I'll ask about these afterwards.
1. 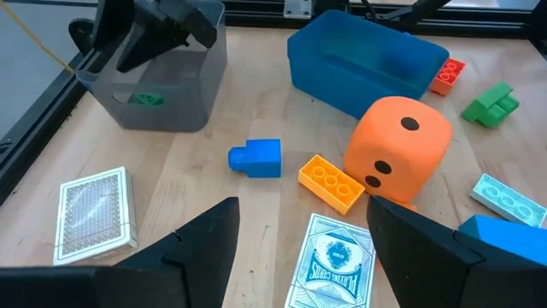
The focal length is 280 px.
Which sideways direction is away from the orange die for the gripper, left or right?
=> left
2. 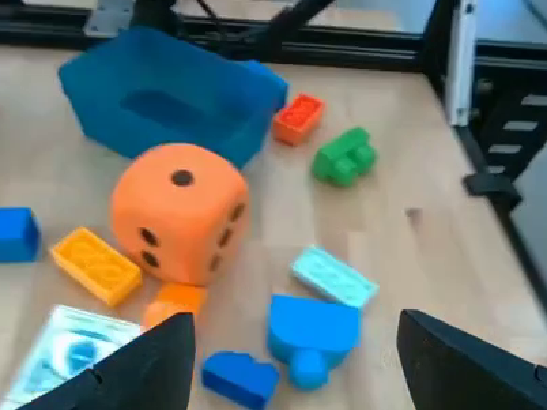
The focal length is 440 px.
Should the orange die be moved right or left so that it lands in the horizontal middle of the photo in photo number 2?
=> right
